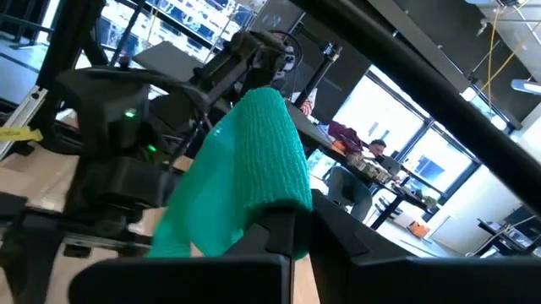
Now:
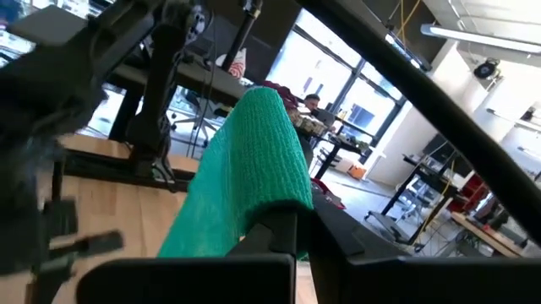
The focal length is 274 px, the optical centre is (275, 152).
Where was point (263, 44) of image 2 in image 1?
[334, 86]
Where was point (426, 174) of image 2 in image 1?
[508, 248]
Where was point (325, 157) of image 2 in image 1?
[384, 207]
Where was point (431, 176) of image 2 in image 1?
[515, 251]
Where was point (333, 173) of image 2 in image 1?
[391, 226]
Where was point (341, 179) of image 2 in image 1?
[400, 234]
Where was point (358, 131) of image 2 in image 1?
[425, 185]
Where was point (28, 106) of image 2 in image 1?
moved
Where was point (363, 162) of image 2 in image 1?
[427, 219]
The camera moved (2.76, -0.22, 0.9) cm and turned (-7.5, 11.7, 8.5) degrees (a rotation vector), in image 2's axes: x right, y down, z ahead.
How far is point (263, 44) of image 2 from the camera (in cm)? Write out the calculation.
Match in image 1: (334, 86)
Lens distortion: small
Corrected for the turn = (334, 86) rotated by (7.5, -11.7, -8.5) degrees = (265, 44)
Shift in x = 265 - 263 = 2 px, too small to triangulate
Depth by eye ≈ 345.6 cm
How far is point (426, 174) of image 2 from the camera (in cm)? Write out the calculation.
Match in image 1: (508, 248)
Lens distortion: small
Corrected for the turn = (508, 248) rotated by (7.5, -11.7, -8.5) degrees = (427, 174)
Shift in x = 427 - 426 = 1 px, too small to triangulate
Depth by eye ≈ 322.4 cm
